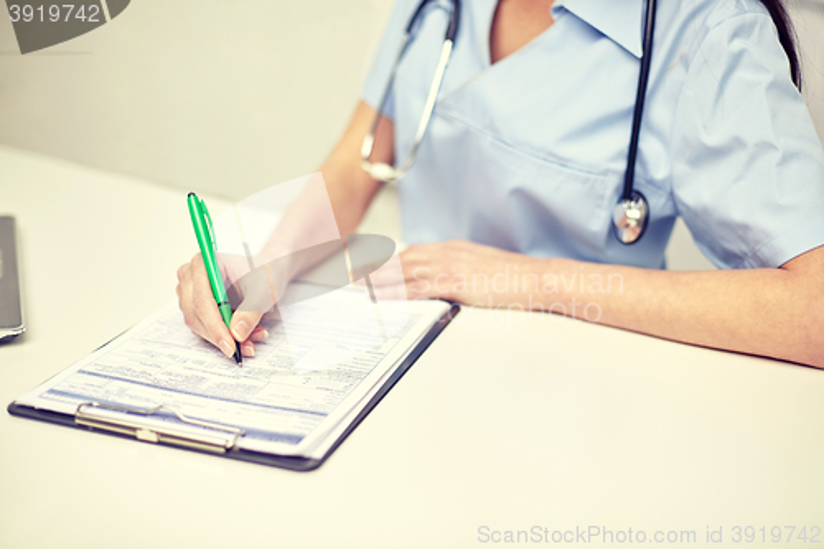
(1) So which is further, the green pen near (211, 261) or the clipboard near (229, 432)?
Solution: green pen
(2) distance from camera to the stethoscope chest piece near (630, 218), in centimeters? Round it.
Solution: 81
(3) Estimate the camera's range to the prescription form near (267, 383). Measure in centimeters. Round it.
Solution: 62
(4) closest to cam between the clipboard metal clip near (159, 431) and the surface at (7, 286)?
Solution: clipboard metal clip near (159, 431)
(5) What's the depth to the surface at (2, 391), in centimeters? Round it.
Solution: 62
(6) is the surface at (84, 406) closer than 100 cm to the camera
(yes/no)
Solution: yes
